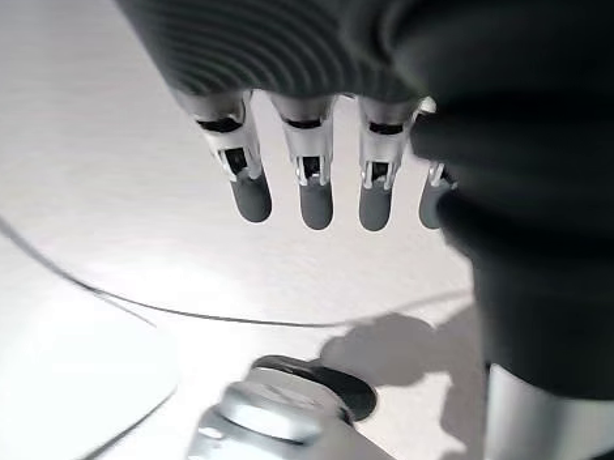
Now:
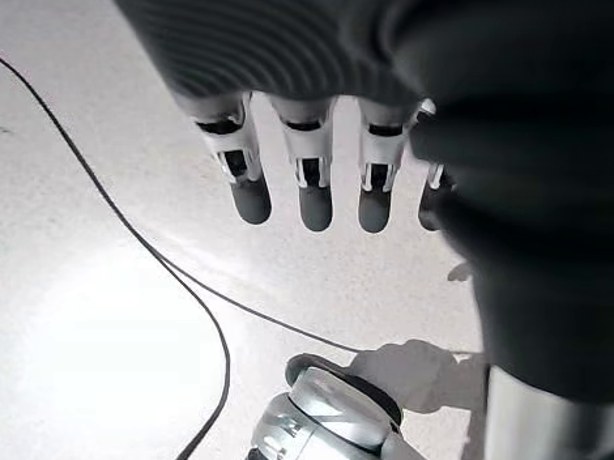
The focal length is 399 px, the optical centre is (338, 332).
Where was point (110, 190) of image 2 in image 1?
[23, 231]
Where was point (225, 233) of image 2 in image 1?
[152, 251]
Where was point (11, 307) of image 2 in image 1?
out of view
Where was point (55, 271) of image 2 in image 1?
out of view
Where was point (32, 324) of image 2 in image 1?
out of view
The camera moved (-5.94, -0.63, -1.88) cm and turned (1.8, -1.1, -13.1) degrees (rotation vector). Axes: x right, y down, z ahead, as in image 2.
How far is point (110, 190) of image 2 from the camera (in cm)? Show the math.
Match in image 1: (23, 231)
Lens distortion: too large to triangulate
Depth ≈ 66.0 cm
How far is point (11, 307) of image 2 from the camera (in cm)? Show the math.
Match in image 1: out of view, so can't triangulate
Depth ≈ 64.0 cm
